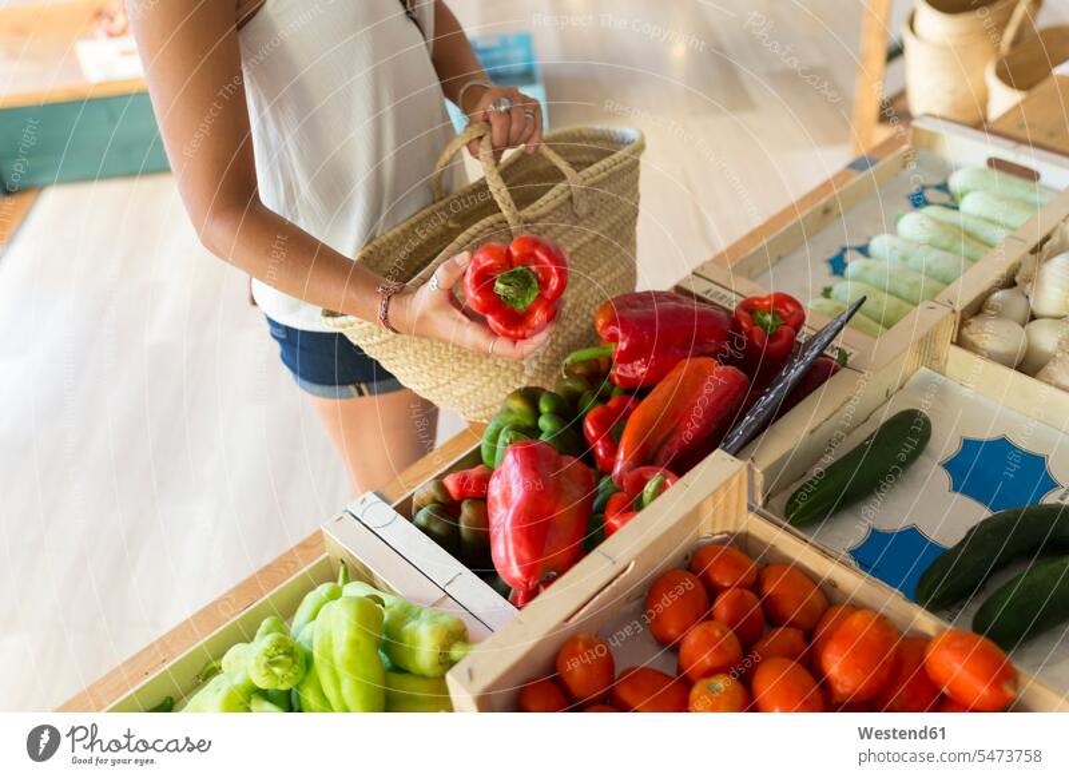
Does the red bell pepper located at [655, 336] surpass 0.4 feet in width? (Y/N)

N

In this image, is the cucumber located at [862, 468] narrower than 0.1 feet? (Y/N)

N

